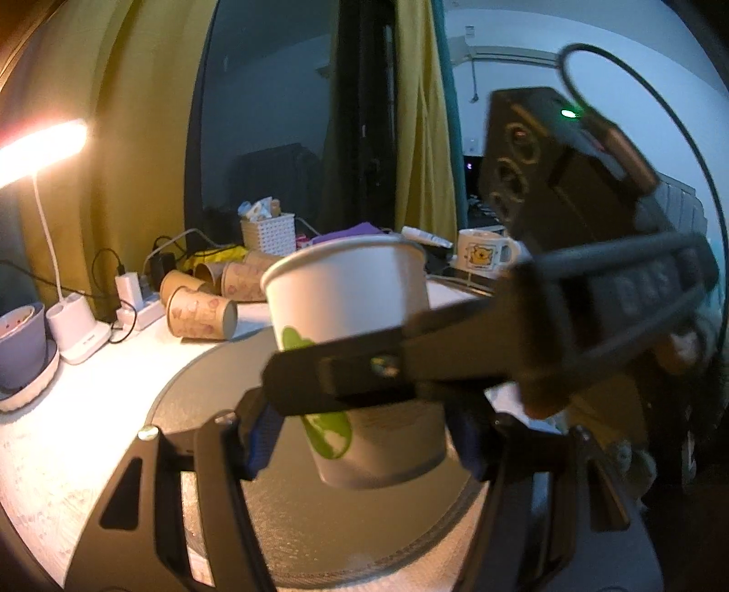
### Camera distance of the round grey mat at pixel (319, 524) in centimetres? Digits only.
12.7

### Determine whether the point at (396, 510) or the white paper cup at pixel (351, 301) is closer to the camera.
white paper cup at pixel (351, 301)

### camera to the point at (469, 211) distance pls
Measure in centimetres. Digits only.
157.6

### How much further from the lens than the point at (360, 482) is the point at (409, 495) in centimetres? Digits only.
6.8

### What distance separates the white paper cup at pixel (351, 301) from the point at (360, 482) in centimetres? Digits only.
6.2

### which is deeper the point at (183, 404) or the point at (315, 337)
point at (183, 404)

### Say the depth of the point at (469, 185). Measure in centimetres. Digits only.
174.9

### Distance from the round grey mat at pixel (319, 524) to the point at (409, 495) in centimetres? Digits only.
6.1

